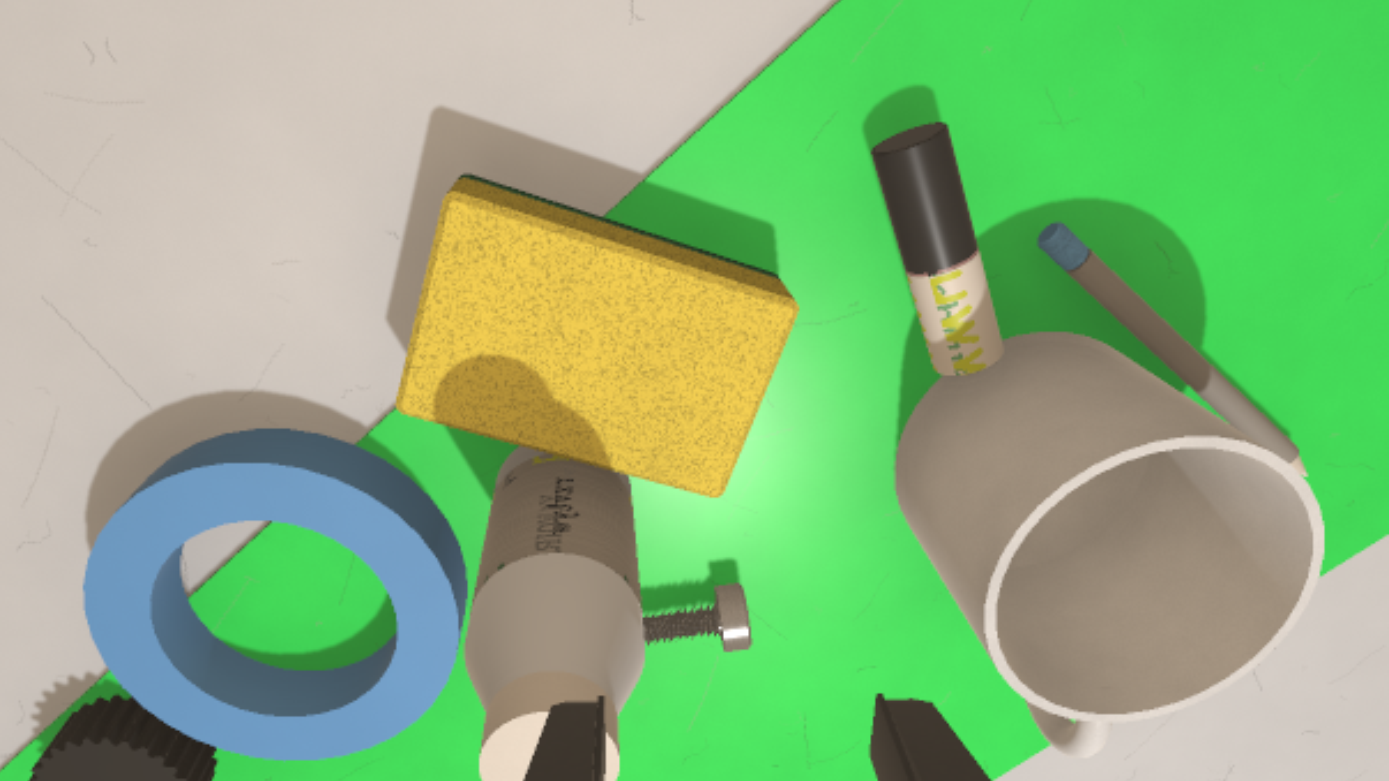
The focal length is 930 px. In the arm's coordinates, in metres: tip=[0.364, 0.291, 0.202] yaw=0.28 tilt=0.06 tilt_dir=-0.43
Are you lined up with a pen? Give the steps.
Pen: pixel (1164, 342)
Spot straight below the gripper: (648, 294)
Error right in the image ≈ 0.162 m
Error up in the image ≈ -0.024 m
Image right, in the arm's axes = (cos(yaw), sin(yaw)) = (cos(0.28), sin(0.28)) = (0.961, 0.276)
Image up, in the arm's axes = (-sin(yaw), cos(yaw)) = (-0.276, 0.961)
Move = error right × image right + error up × image up = 0.162 × (0.961, 0.276) + (-0.024) × (-0.276, 0.961) = (0.162, 0.022) m
Target = tip + move = (0.364, 0.291) + (0.162, 0.022) = (0.526, 0.313) m
Distance to move = √(0.162² + 0.022²) = 0.163 m
Lined up (within 0.02 m)? 0.163 ≥ 0.02, so no
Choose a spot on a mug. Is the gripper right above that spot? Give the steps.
Mug: pixel (1120, 549)
Spot straight below the gripper: (648, 294)
Error right in the image ≈ 0.160 m
Error up in the image ≈ -0.094 m
Image right, in the arm's axes = (cos(yaw), sin(yaw)) = (cos(0.28), sin(0.28)) = (0.961, 0.276)
Image up, in the arm's axes = (-sin(yaw), cos(yaw)) = (-0.276, 0.961)
Move = error right × image right + error up × image up = 0.160 × (0.961, 0.276) + (-0.094) × (-0.276, 0.961) = (0.180, -0.046) m
Target = tip + move = (0.364, 0.291) + (0.180, -0.046) = (0.544, 0.245) m
Distance to move = √(0.180² + (-0.046)²) = 0.186 m
Lined up (within 0.02 m)? 0.186 ≥ 0.02, so no
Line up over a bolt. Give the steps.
Bolt: pixel (706, 620)
Spot straight below the gripper: (648, 294)
Error right in the image ≈ 0.021 m
Error up in the image ≈ -0.117 m
Image right, in the arm's axes = (cos(yaw), sin(yaw)) = (cos(0.28), sin(0.28)) = (0.961, 0.276)
Image up, in the arm's axes = (-sin(yaw), cos(yaw)) = (-0.276, 0.961)
Move = error right × image right + error up × image up = 0.021 × (0.961, 0.276) + (-0.117) × (-0.276, 0.961) = (0.052, -0.107) m
Target = tip + move = (0.364, 0.291) + (0.052, -0.107) = (0.416, 0.184) m
Distance to move = √(0.052² + (-0.107)²) = 0.119 m
Already lined up (within 0.02 m)? 0.119 ≥ 0.02, so no
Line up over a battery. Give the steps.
Battery: pixel (938, 247)
Spot straight below the gripper: (648, 294)
Error right in the image ≈ 0.082 m
Error up in the image ≈ 0.009 m
Image right, in the arm's axes = (cos(yaw), sin(yaw)) = (cos(0.28), sin(0.28)) = (0.961, 0.276)
Image up, in the arm's axes = (-sin(yaw), cos(yaw)) = (-0.276, 0.961)
Move = error right × image right + error up × image up = 0.082 × (0.961, 0.276) + 0.009 × (-0.276, 0.961) = (0.076, 0.031) m
Target = tip + move = (0.364, 0.291) + (0.076, 0.031) = (0.440, 0.322) m
Distance to move = √(0.076² + 0.031²) = 0.082 m
Already lined up (within 0.02 m)? 0.082 ≥ 0.02, so no
